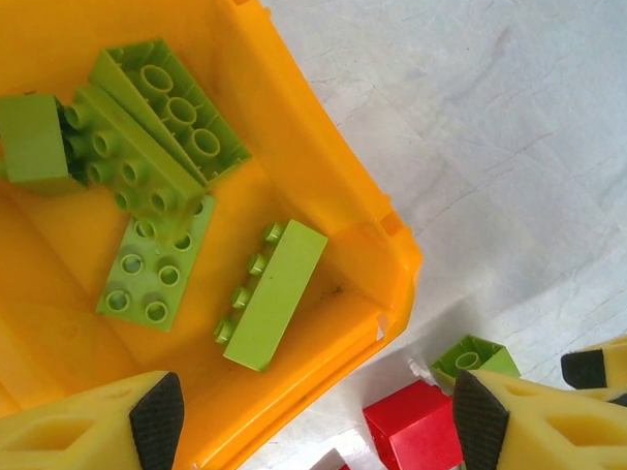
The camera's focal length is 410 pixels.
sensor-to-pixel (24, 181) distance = 14.5 cm
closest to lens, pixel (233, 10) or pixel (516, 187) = Pixel (233, 10)
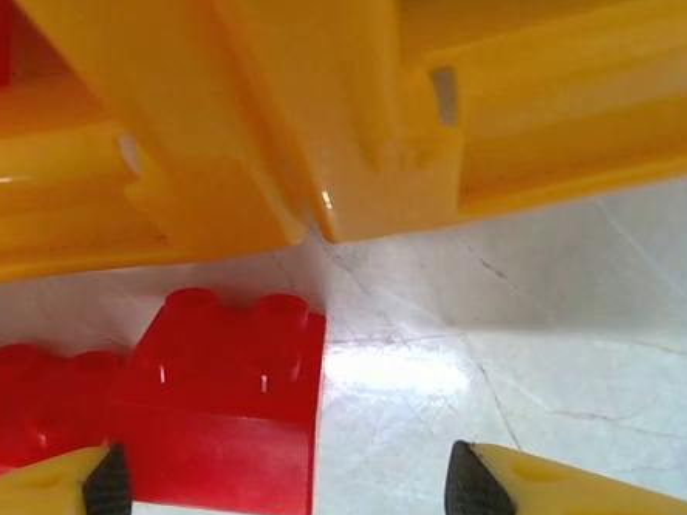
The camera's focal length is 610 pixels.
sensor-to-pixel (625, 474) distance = 12.7 cm
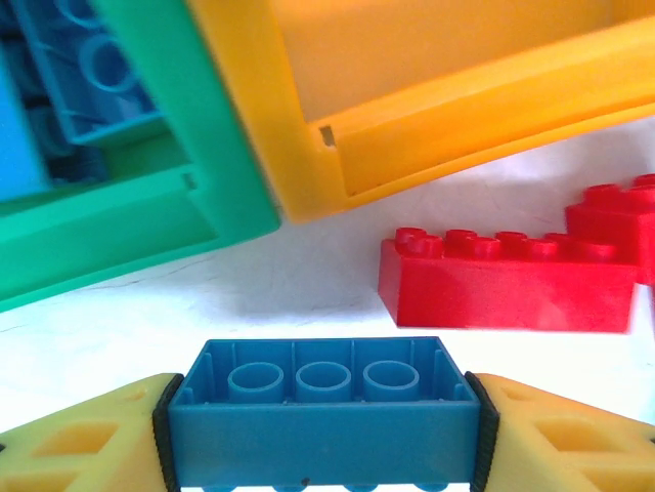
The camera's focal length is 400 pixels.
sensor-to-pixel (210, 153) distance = 7.4 cm
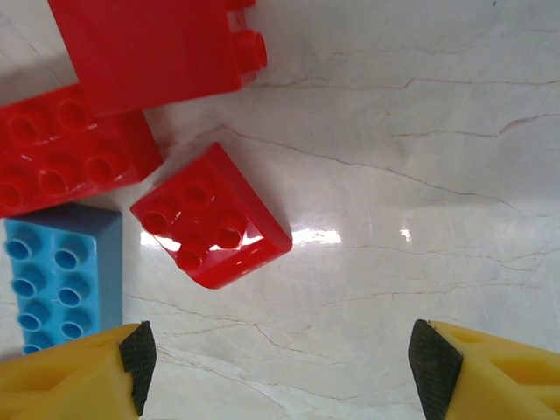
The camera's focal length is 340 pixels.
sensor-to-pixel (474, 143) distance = 11.2 cm
